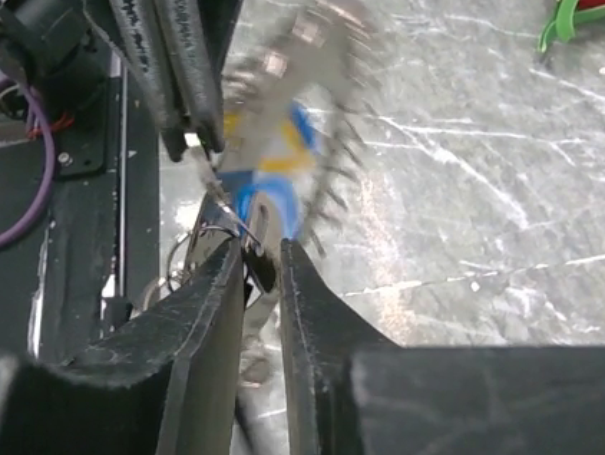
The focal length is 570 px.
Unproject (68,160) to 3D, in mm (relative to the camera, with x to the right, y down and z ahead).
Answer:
(-223, -64, 524)

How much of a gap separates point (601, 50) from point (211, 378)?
1.903 ft

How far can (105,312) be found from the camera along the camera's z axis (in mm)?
467

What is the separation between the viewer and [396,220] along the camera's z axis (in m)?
0.485

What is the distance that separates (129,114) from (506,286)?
1.259ft

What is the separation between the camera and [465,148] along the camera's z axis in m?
0.509

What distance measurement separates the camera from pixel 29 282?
479 millimetres

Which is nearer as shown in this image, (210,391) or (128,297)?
(210,391)

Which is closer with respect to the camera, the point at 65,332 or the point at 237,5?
the point at 237,5

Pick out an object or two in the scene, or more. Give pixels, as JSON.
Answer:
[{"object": "keys", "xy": [284, 148]}, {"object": "keyring", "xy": [204, 244]}]

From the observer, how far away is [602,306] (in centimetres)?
44.4

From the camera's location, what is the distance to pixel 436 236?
0.477 m

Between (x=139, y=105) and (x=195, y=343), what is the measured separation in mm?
519

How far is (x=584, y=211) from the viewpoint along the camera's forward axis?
0.476 meters

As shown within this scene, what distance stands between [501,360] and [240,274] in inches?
4.12

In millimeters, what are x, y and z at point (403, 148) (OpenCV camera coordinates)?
(92, -72, 514)

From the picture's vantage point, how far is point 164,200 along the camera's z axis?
20.04 inches
